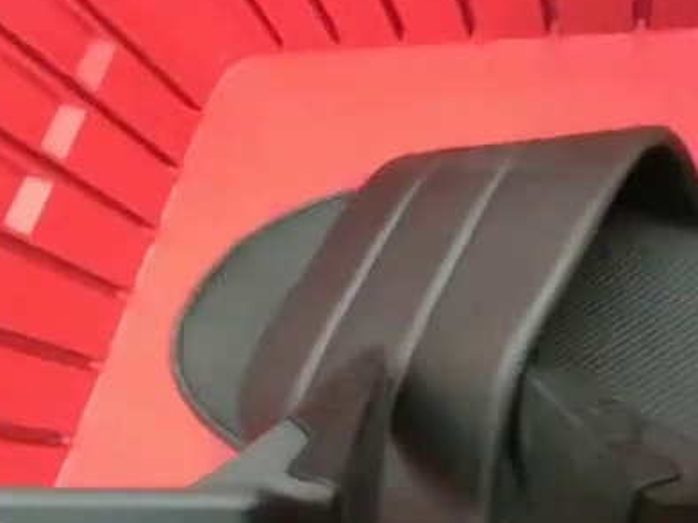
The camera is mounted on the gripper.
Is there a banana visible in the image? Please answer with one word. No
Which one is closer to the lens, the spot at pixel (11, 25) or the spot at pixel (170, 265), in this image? the spot at pixel (11, 25)
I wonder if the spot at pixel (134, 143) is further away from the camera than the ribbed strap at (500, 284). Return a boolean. True
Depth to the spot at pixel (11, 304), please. About 0.211 m.
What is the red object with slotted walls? It is a plastic crate or basket.
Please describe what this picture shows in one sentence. A dark slide sandal lies in a red plastic crate with slotted sides, with parts of a gripper visible at the lower edge.
